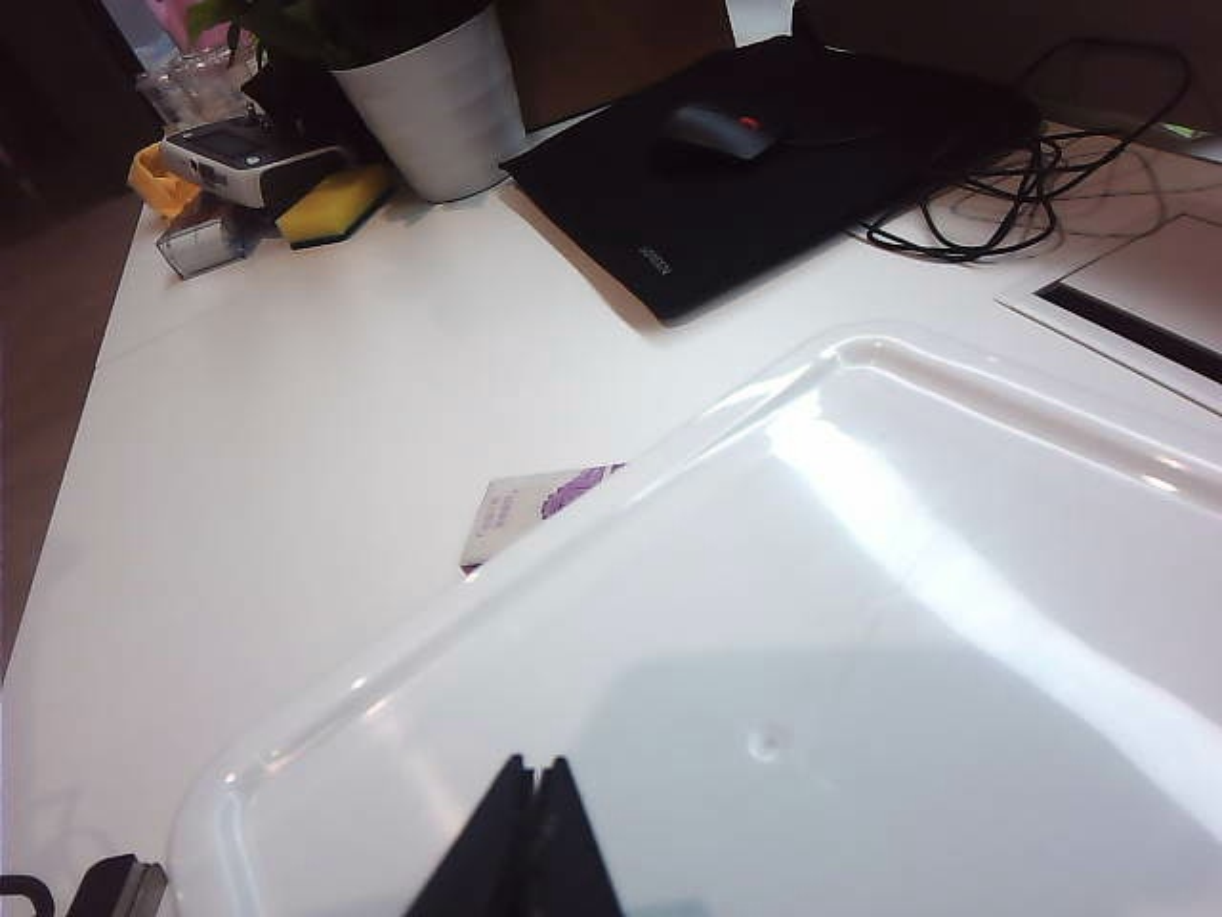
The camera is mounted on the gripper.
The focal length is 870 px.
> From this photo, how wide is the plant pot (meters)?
0.129
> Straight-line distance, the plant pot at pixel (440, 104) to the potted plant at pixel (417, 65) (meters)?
0.036
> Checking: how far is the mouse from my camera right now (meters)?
0.614
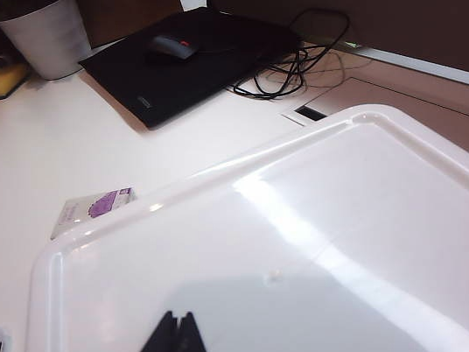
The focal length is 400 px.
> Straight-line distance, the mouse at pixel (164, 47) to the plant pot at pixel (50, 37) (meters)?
0.260
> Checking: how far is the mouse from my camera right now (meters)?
0.649
